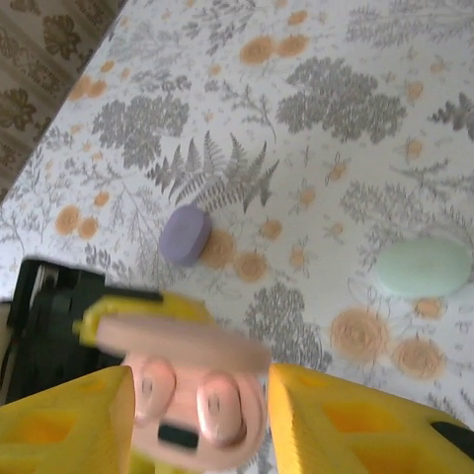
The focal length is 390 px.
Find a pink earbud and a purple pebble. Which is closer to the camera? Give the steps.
Pink earbud: pixel (218, 404), depth ~ 13.0 cm
Purple pebble: pixel (184, 237), depth ~ 36.7 cm
Compare the depths: 13.0 < 36.7
Answer: pink earbud
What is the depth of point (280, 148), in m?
0.382
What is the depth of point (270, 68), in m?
0.422
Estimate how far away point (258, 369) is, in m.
0.113
